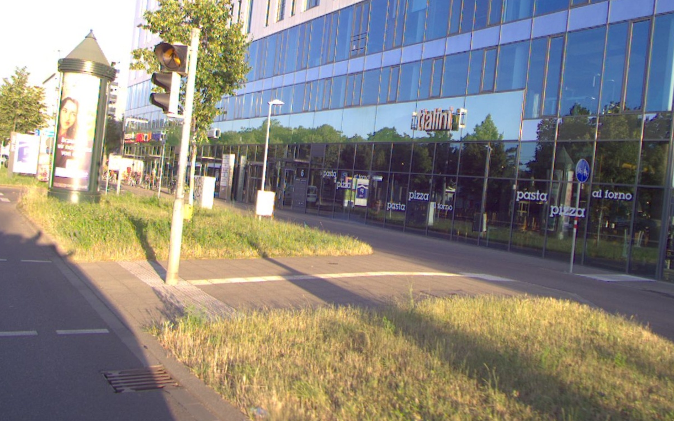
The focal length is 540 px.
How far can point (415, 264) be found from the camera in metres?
12.8

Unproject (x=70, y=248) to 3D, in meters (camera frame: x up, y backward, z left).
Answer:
(-0.64, -9.64, 4.75)

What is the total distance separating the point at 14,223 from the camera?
44.0 feet

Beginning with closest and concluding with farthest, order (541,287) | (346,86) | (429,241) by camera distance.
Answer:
(541,287) → (429,241) → (346,86)

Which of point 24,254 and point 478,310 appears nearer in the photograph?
point 478,310

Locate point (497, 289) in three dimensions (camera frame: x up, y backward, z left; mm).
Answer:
(-1341, -9785, -2836)

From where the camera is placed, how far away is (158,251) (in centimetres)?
986

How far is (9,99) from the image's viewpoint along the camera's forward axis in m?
36.2

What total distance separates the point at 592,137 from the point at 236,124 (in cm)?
2630

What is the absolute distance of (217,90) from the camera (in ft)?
44.4

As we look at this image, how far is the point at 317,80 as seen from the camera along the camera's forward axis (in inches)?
1184

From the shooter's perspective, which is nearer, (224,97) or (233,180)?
(224,97)

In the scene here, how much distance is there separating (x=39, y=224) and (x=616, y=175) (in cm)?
2472

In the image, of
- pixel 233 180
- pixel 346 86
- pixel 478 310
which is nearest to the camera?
pixel 478 310

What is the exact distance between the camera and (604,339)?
6.78 metres

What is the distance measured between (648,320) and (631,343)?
103 inches

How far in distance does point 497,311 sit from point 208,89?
10.8m

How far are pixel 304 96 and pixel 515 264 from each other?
18.3 m

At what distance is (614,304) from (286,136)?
2444 cm

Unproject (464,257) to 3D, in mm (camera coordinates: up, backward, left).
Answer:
(-1332, -16152, -3747)

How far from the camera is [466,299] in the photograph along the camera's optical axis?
8.21m

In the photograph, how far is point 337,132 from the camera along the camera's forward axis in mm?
27954

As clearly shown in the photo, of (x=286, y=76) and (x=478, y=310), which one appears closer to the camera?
(x=478, y=310)
